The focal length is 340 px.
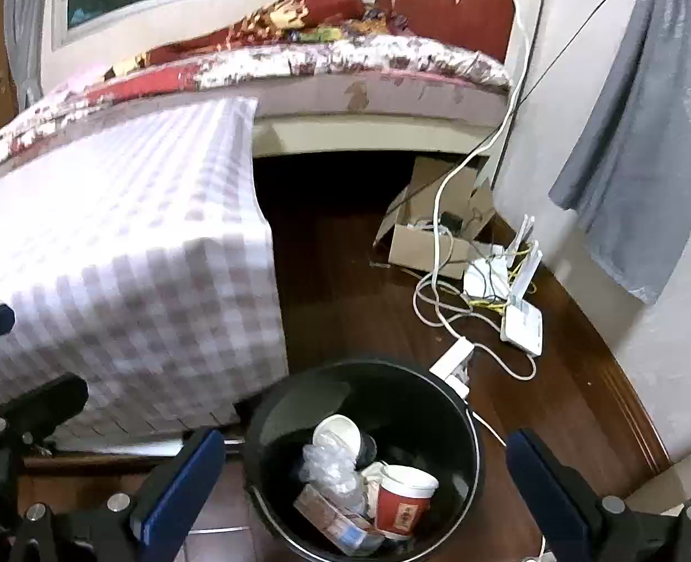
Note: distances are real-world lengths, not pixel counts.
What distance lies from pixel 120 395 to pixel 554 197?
29.61 inches

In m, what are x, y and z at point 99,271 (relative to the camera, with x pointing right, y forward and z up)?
(-0.181, 0.206, 0.014)

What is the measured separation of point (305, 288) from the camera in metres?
0.82

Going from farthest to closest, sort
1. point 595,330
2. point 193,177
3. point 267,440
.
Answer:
point 595,330, point 267,440, point 193,177

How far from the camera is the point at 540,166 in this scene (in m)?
0.80

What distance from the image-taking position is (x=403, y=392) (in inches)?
15.65

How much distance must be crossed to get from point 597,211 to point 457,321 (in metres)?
0.40

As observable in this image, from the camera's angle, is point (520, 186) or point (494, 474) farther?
point (520, 186)

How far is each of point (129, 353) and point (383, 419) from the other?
0.34 meters

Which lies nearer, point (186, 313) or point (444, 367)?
point (186, 313)

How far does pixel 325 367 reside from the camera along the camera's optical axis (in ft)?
1.22

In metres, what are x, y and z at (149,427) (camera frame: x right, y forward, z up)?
(-0.262, 0.366, -0.180)

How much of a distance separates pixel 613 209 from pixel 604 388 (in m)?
0.44

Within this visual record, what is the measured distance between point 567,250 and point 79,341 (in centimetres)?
95.9

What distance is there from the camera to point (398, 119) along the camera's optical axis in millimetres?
793

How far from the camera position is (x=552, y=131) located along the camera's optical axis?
2.367ft

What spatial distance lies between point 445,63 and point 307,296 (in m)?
0.69

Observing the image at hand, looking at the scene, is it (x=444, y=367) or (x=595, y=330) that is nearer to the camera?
(x=444, y=367)

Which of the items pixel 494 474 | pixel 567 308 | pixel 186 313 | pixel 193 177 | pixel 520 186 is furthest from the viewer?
pixel 520 186

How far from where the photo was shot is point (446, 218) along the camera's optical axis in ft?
3.25

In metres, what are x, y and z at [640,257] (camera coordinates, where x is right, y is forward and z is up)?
(0.446, 0.380, 0.057)

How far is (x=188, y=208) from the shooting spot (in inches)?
9.36

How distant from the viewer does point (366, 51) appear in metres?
0.69
